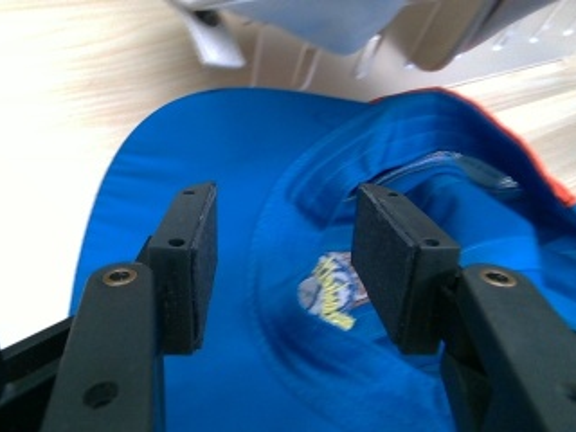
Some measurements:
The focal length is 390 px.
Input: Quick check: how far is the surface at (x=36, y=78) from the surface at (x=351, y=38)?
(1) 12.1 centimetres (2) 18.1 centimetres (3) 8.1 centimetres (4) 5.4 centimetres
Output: (2)
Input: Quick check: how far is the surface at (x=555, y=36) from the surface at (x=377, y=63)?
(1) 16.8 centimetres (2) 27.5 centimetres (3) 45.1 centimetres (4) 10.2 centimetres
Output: (1)
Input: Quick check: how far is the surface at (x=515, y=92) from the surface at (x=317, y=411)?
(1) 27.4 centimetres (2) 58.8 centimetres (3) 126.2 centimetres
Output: (1)
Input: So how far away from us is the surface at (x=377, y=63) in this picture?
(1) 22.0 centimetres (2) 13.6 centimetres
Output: (1)
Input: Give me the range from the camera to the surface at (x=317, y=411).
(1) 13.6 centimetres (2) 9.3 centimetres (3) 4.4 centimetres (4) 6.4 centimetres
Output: (1)
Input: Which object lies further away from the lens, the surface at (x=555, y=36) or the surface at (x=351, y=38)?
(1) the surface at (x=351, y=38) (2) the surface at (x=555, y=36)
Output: (2)
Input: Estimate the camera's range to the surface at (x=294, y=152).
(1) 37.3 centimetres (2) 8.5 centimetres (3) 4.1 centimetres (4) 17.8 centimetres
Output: (4)
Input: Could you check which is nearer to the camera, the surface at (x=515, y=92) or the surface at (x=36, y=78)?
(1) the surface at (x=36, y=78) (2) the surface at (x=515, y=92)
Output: (1)
